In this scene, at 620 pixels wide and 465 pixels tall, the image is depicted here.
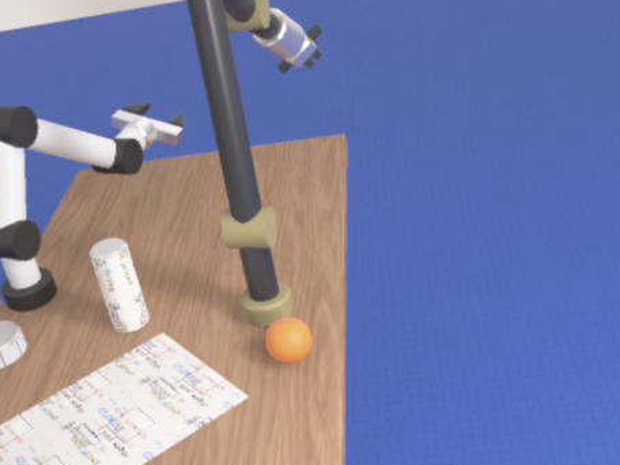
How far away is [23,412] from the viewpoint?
1157 millimetres

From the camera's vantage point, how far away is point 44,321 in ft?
4.402

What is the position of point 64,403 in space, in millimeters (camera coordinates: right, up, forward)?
(-324, -225, 1161)

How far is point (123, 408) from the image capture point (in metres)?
1.133

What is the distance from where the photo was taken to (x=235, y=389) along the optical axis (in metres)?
1.133

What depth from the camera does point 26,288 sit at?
1.365 m

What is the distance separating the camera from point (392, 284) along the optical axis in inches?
93.02

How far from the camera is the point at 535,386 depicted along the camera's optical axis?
194.6cm

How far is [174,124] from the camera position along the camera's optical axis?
1.654 meters

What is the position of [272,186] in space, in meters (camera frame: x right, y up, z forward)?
(-0.067, 0.081, 1.608)

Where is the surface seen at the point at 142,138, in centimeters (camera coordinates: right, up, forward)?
(-29.7, 16.7, 157.8)

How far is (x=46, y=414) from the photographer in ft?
3.763
